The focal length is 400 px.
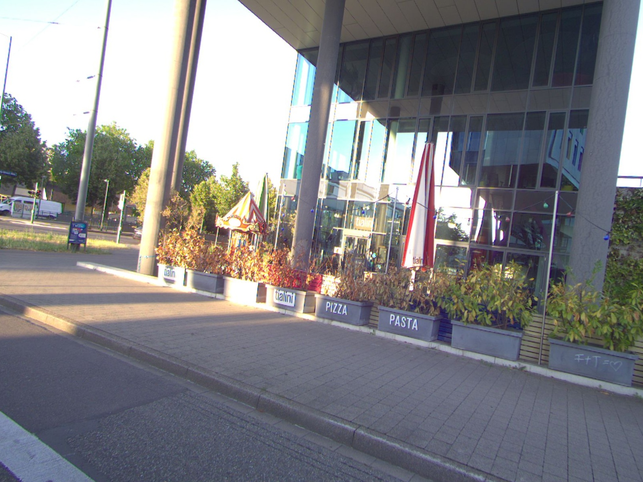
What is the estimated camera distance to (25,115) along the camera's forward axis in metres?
58.9

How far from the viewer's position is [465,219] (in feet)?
21.4

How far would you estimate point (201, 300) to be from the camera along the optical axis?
28.4 ft

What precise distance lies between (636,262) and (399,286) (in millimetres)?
14394

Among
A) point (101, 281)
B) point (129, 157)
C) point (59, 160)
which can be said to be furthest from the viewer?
point (129, 157)

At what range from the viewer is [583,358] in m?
5.18

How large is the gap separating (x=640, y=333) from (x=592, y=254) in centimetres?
227

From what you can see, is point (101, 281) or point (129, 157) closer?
point (101, 281)

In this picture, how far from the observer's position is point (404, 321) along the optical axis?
6572 mm

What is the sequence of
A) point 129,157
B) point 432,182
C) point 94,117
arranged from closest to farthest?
point 432,182, point 94,117, point 129,157

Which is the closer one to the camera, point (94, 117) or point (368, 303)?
point (368, 303)

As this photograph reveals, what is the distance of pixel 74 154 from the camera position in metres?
63.3

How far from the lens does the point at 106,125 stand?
7250cm

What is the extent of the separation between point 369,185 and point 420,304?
10.6 meters

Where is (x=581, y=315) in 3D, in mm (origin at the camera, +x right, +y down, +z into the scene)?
(3587, 992, 5260)

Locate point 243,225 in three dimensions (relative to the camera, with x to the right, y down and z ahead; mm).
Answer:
(-2220, -432, 11467)

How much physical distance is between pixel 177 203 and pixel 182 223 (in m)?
0.64

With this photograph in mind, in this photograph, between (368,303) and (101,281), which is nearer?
(368,303)

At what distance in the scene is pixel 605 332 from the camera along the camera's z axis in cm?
509

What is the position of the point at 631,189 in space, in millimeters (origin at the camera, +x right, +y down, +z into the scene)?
(13001, -2094, 16055)

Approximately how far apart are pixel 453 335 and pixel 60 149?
239 ft

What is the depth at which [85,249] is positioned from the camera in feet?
57.4

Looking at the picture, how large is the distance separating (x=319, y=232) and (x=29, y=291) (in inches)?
470
